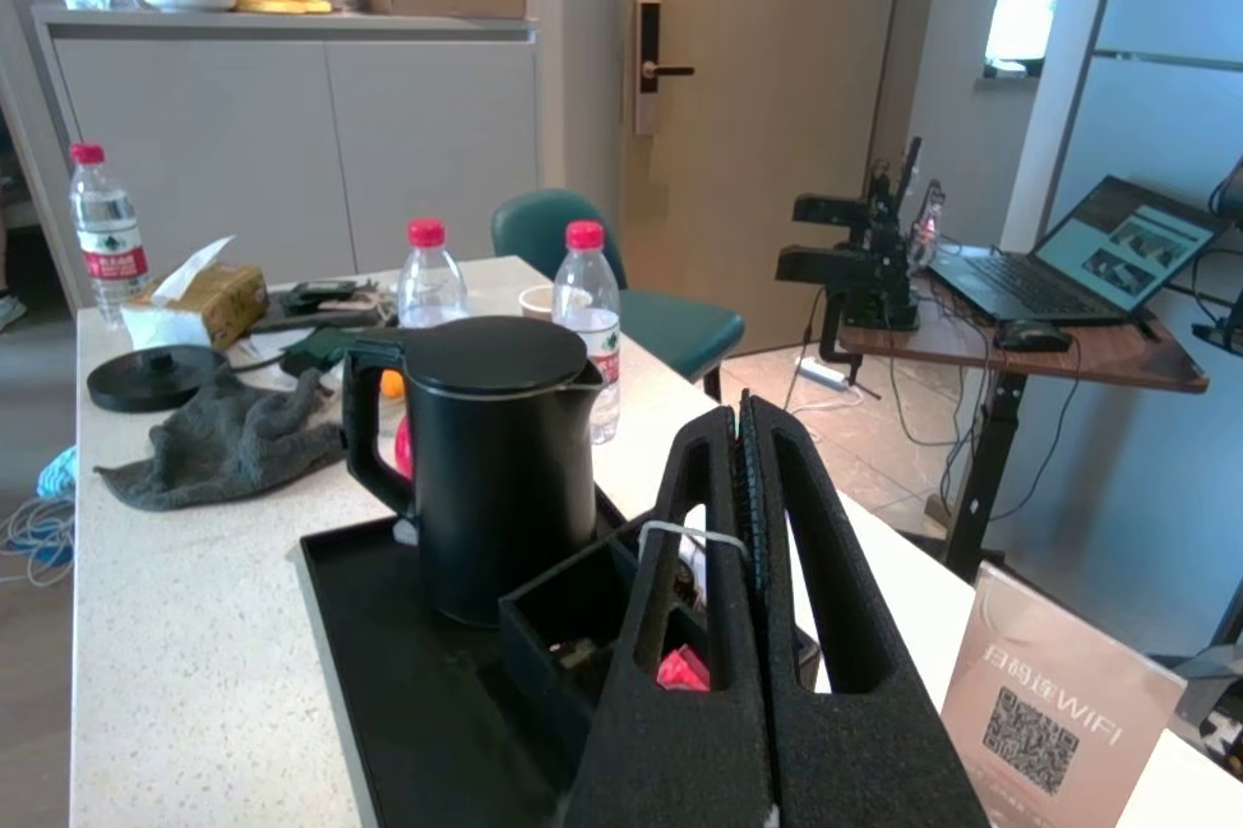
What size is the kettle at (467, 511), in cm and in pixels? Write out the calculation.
Real size ~ 21.4 cm
Edges: (463, 622), (476, 317)
Apparent size = sqrt((476 - 463)**2 + (622 - 317)**2) = 305 px
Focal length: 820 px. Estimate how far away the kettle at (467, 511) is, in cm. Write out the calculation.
Depth = focal length * real size / apparent size = 820 * 21.4 / 305 = 57.5 cm
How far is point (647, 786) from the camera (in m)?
0.07
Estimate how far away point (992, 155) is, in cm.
321.8
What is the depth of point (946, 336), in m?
1.20
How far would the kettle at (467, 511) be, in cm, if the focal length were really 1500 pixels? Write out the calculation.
Depth = focal length * real size / apparent size = 1500 * 21.4 / 305 = 105.2 cm
